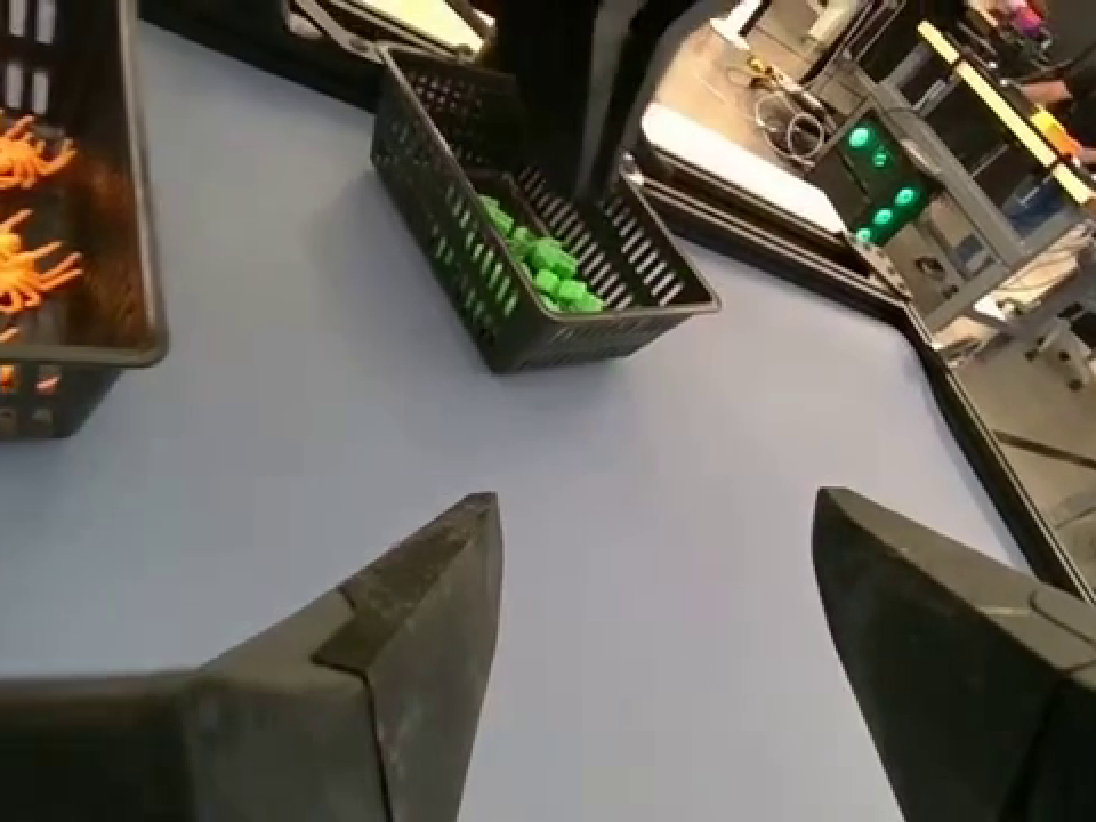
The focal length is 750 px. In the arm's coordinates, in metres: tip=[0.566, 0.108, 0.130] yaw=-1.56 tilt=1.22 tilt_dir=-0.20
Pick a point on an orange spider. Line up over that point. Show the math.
Orange spider: at (5, 160)
Going straight down, the gripper lands at: (358, 798)
Error right in the image ≈ -0.156 m
Error up in the image ≈ 0.151 m
Image right, in the arm's axes = (cos(yaw), sin(yaw)) = (cos(-1.56), sin(-1.56)) = (0.011, -1.000)
Image up, in the arm's axes = (-sin(yaw), cos(yaw)) = (1.000, 0.011)
Move = error right * image right + error up * image up = -0.156 * (0.011, -1.000) + 0.151 * (1.000, 0.011) = (0.149, 0.158) m
New position = tip + move = (0.566, 0.108) + (0.149, 0.158) = (0.715, 0.266) m
Length of the move = sqrt(0.149^2 + 0.158^2) = 0.217 m
Already lined up (within 0.02 m)? 0.217 >= 0.02, so no
